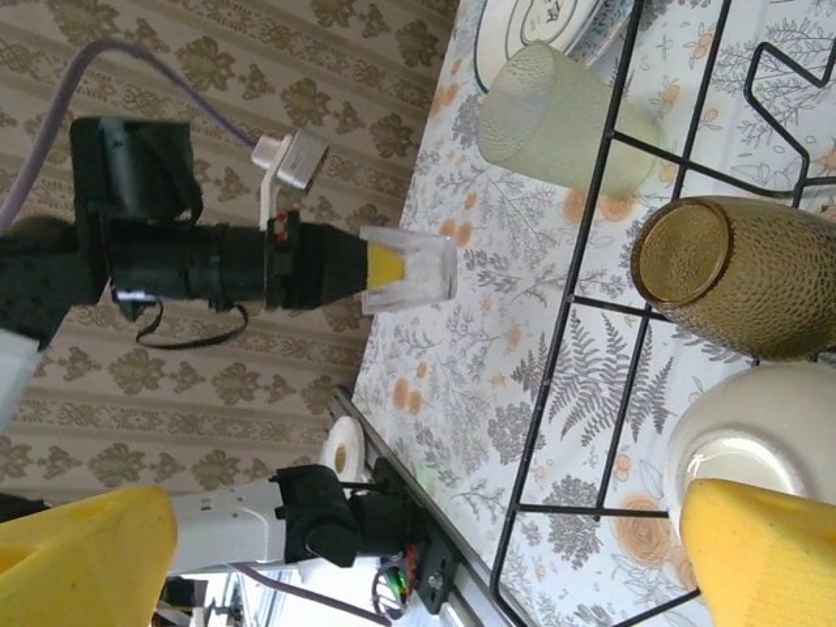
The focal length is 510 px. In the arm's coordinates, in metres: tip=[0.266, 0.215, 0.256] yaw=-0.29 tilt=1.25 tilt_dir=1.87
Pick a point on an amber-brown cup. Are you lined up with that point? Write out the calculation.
Amber-brown cup: pixel (738, 268)
Going straight down, the gripper lands: right of the picture
Error right in the picture ~ 0.004 m
Error up in the picture ~ 0.092 m
Picture right, in the arm's axes = (cos(yaw), sin(yaw)) = (cos(-0.29), sin(-0.29)) = (0.958, -0.286)
Picture up, in the arm's axes = (-sin(yaw), cos(yaw)) = (0.286, 0.958)
Move = error right * picture right + error up * picture up = 0.004 * (0.958, -0.286) + 0.092 * (0.286, 0.958) = (0.030, 0.087) m
Goal = tip + move = (0.266, 0.215) + (0.030, 0.087) = (0.296, 0.302) m
Length of the move = sqrt(0.030**2 + 0.087**2) = 0.092 m
Lined up (within 0.02 m)? 0.092 >= 0.02, so no
